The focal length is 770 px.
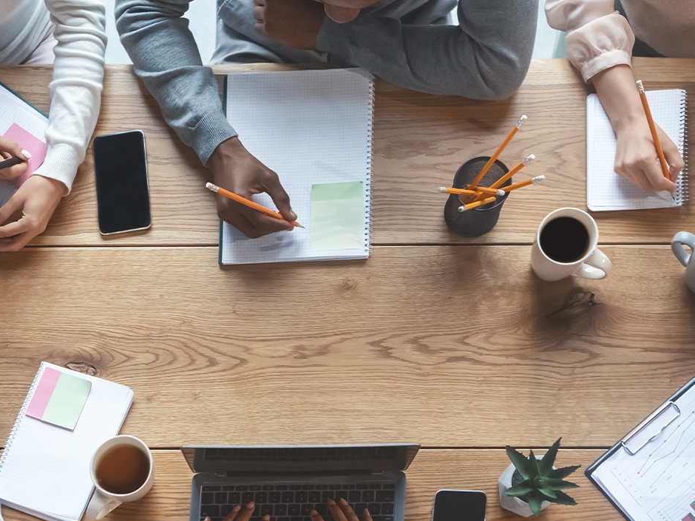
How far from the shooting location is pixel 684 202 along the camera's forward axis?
1248 mm

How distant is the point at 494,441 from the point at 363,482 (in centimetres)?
21

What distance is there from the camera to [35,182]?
120 cm

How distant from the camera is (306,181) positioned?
1255 mm

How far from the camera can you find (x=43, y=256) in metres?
1.22

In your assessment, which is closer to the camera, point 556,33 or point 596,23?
point 596,23

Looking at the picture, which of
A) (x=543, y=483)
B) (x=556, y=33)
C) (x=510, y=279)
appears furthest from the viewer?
(x=556, y=33)

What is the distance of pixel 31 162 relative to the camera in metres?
1.27

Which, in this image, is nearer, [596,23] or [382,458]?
[382,458]

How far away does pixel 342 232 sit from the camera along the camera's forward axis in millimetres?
1227

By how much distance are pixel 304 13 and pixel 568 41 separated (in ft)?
1.44

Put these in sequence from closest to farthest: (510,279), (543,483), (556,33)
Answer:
(543,483) < (510,279) < (556,33)

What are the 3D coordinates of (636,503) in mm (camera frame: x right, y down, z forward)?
(423, 358, 1117)

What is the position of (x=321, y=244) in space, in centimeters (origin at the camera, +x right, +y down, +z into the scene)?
(-4, -2, 122)

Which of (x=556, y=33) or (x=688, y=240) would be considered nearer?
(x=688, y=240)

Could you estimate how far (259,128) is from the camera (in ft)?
4.21

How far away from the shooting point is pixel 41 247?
1.23 metres

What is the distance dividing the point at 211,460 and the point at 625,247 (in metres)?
0.72

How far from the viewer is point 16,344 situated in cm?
118

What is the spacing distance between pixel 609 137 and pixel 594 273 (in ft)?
0.92

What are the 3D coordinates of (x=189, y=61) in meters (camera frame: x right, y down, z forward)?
(-0.26, -0.33, 1.29)

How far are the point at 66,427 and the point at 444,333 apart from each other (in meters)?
0.59

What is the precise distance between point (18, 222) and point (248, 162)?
37 cm
